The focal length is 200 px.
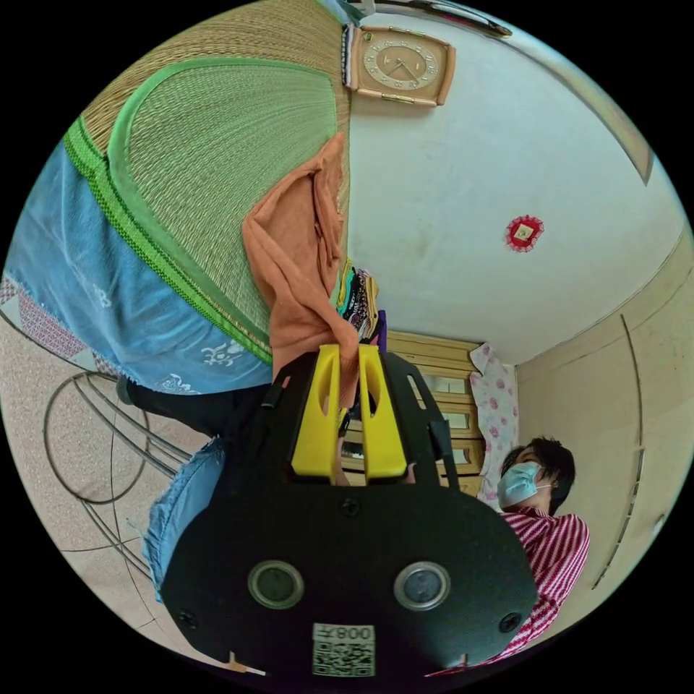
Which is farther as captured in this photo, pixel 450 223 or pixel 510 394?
pixel 510 394

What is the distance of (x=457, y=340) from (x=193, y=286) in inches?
90.66

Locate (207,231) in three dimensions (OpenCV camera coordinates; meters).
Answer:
(-0.128, -0.110, 0.134)

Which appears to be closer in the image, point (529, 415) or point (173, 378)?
point (173, 378)

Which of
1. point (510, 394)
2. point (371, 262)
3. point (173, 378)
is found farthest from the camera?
point (510, 394)

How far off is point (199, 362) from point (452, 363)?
2.10 metres

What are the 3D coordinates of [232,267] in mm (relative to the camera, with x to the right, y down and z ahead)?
(-128, -95, 187)

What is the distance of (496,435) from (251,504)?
2.23m

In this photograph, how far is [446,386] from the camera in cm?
185.6

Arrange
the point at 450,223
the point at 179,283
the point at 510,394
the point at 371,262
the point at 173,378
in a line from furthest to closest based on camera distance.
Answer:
the point at 510,394 > the point at 371,262 > the point at 450,223 > the point at 173,378 > the point at 179,283

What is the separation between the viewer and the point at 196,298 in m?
0.14

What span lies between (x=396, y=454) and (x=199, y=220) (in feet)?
0.70

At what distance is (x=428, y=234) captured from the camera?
3.238 ft

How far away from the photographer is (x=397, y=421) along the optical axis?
0.258 ft

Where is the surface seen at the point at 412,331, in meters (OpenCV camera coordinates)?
(0.635, -0.238, 2.030)

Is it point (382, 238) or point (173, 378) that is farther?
point (382, 238)

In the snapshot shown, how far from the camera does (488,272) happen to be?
113.6cm

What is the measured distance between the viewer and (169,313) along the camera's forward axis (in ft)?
0.43

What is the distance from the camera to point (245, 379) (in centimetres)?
30.4

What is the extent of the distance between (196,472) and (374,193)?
1.17 meters

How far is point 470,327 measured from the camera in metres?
1.78

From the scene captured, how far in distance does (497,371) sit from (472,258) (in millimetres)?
1400

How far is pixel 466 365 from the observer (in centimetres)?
190.3
